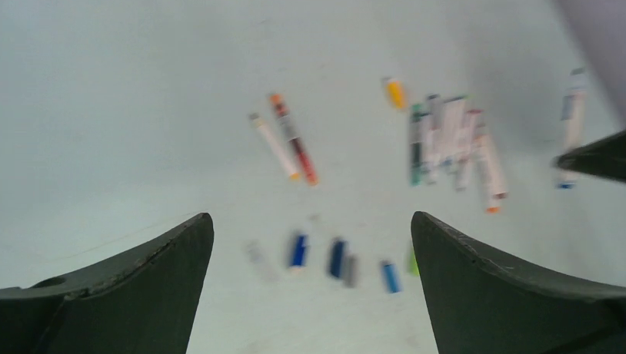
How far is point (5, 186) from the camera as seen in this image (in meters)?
0.29

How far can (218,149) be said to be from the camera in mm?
358

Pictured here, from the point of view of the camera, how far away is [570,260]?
1.499 ft

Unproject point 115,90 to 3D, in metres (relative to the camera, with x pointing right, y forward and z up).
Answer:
(-0.204, 0.344, 0.089)

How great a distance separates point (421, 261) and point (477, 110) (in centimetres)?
42.4

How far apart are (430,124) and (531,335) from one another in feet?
1.34

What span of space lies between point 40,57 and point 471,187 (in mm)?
517

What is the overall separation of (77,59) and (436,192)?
43.4 centimetres

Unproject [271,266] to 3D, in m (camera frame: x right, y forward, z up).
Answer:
(-0.043, 0.339, -0.092)

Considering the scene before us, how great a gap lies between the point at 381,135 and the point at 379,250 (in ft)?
0.48

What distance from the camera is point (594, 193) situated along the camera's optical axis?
0.51m

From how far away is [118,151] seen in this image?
0.33m

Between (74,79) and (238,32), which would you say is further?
(238,32)

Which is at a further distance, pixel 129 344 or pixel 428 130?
pixel 428 130

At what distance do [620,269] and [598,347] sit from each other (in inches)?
23.74

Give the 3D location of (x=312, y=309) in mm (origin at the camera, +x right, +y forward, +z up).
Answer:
(0, 339, -137)

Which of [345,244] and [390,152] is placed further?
[390,152]

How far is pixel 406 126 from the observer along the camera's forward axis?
17.29 inches

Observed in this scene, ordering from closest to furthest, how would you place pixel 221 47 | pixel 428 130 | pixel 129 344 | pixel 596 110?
pixel 129 344, pixel 221 47, pixel 428 130, pixel 596 110

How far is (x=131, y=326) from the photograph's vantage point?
8.3 cm

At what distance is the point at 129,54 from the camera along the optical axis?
36.0cm

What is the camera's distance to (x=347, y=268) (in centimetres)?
36.0

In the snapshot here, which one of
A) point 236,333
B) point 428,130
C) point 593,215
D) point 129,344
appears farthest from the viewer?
point 593,215
